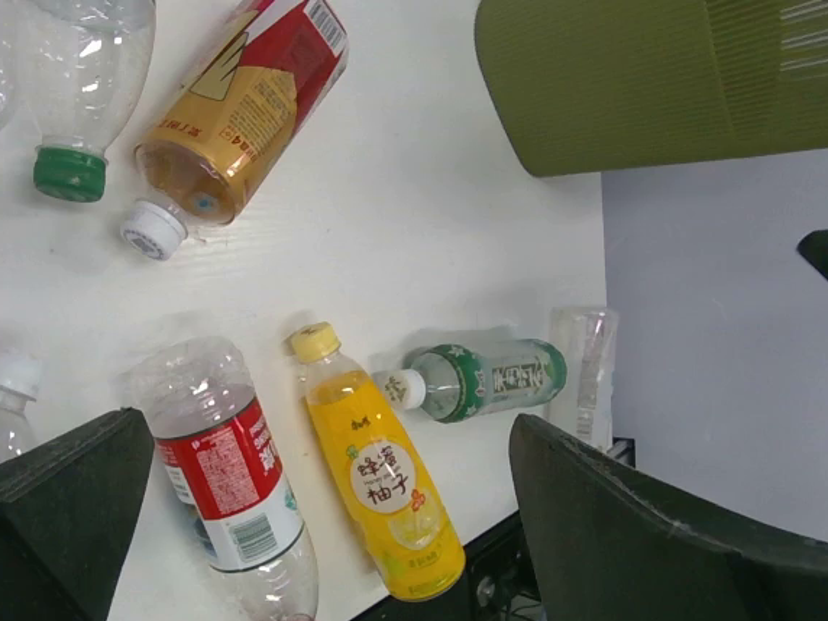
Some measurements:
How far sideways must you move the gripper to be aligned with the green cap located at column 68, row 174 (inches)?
left 5.0 inches
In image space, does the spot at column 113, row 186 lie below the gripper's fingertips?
nope
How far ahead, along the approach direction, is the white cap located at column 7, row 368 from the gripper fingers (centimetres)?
about 8.4 centimetres
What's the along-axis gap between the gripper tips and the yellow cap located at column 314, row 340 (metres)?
about 0.190 metres
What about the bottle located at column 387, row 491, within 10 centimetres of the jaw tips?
nope
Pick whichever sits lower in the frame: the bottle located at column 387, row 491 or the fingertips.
the bottle located at column 387, row 491
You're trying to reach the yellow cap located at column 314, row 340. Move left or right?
left
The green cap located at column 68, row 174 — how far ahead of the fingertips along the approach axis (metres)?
about 0.167 metres
